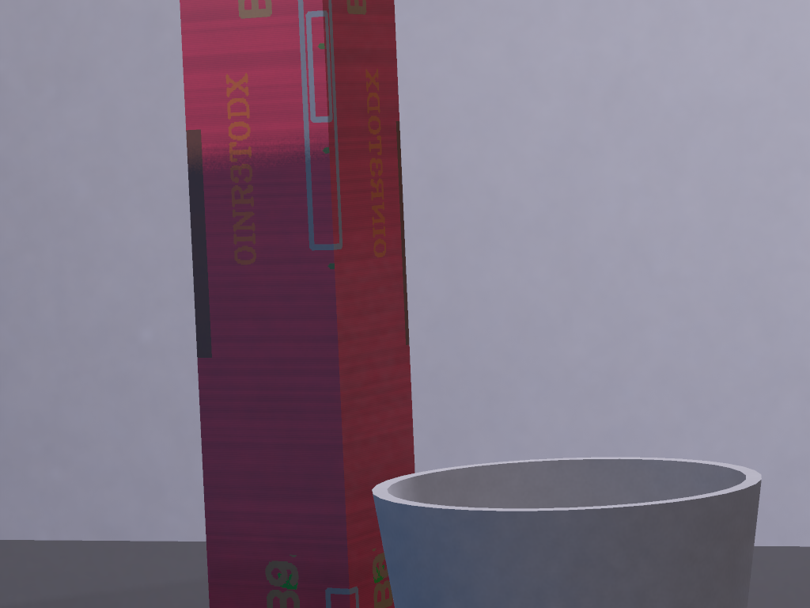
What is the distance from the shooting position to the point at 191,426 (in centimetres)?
334.3

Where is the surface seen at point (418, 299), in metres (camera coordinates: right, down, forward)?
(0.017, -0.005, 3.201)

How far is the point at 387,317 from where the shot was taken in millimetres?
720

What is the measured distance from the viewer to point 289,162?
0.699 meters

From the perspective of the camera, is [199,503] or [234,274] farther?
[199,503]

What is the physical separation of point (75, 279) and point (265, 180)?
272.1 centimetres

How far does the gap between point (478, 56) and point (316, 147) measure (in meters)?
2.465

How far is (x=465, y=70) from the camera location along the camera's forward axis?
3.153 m

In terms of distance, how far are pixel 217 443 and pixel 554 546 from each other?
0.809ft

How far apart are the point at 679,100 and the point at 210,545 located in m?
2.375

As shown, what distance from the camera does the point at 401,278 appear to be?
727mm

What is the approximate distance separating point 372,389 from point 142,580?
0.228m

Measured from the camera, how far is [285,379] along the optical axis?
705 mm

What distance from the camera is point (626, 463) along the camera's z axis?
1.809 ft

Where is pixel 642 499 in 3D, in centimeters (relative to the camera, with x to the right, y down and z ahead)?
(4.9, 4.1, 54.9)

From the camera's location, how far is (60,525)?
343.4cm

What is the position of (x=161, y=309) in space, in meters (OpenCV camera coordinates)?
(-0.308, 0.008, 3.348)

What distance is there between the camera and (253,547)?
71.4 centimetres

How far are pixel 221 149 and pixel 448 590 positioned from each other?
24.2cm
